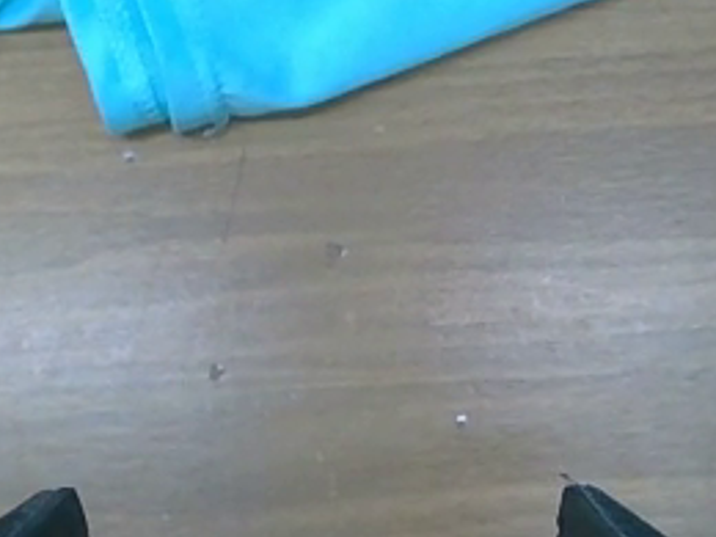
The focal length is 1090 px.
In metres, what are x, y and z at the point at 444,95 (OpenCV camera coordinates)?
(0.025, -0.049, 0.313)

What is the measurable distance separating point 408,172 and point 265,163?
42mm

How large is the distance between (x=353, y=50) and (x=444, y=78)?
0.028 metres

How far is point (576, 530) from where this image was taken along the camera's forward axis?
13.2 centimetres

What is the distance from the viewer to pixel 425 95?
12.33 inches

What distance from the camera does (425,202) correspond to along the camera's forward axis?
1.014 feet

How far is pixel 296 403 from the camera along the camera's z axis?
12.05 inches

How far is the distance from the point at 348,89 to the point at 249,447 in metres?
0.105

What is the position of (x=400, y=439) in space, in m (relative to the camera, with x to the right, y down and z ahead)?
(0.012, 0.048, 0.301)

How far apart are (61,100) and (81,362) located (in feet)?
0.256

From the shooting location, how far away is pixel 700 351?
0.294m

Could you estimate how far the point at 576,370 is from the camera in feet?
0.976

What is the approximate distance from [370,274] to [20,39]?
128 millimetres

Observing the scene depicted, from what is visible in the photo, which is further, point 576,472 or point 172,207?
point 172,207

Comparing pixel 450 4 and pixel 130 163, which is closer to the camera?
pixel 450 4

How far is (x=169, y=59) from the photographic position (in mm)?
300

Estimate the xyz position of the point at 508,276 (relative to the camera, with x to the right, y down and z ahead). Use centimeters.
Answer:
(4.2, 0.3, 30.3)

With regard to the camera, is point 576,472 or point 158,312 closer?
point 576,472

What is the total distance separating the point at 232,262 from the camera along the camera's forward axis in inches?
12.36

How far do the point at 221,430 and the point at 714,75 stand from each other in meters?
0.170

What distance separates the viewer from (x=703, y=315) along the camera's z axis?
0.968 feet
